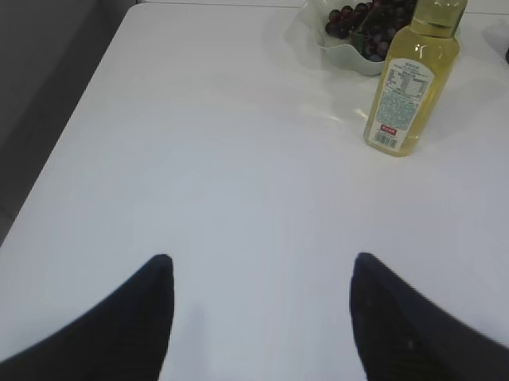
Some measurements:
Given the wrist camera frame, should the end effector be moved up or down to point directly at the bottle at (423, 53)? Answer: Up.
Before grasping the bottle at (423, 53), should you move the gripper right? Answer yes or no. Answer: Yes.
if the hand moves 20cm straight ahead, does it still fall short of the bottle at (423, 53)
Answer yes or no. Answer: Yes.
